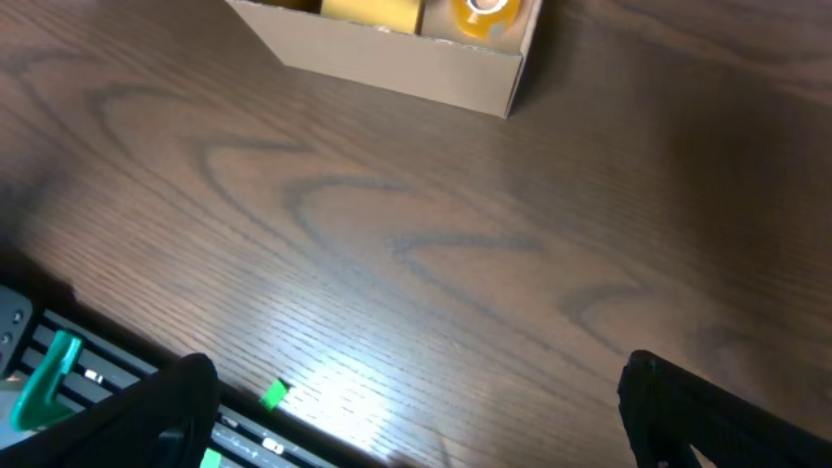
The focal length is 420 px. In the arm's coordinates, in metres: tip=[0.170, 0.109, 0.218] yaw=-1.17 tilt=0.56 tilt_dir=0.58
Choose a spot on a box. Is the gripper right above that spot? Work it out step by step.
Box: at (434, 65)
Where the gripper would land: (445, 314)
Offset right in the picture ≈ -0.004 m
Offset up in the picture ≈ 0.162 m
Picture right, in the arm's axes = (cos(yaw), sin(yaw)) = (cos(-1.17), sin(-1.17)) = (0.390, -0.921)
Picture up, in the arm's axes = (-sin(yaw), cos(yaw)) = (0.921, 0.390)
Move = offset right * picture right + offset up * picture up = -0.004 * (0.390, -0.921) + 0.162 * (0.921, 0.390) = (0.148, 0.067) m
Target = tip + move = (0.170, 0.109) + (0.148, 0.067) = (0.318, 0.176) m
Length of the move = sqrt(0.148^2 + 0.067^2) = 0.162 m
Lined up (within 0.02 m)? 0.162 >= 0.02, so no
